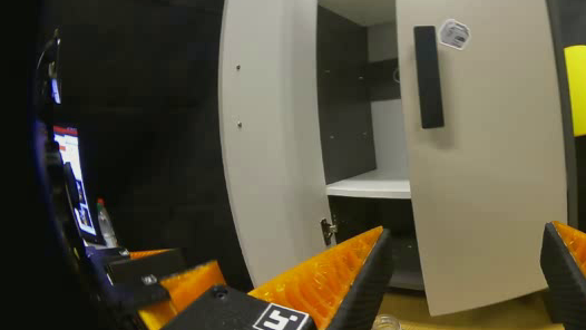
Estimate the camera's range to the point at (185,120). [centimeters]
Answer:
90.0
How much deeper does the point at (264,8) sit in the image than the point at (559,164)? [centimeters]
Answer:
17.5
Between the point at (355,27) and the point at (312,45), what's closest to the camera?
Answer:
point at (312,45)
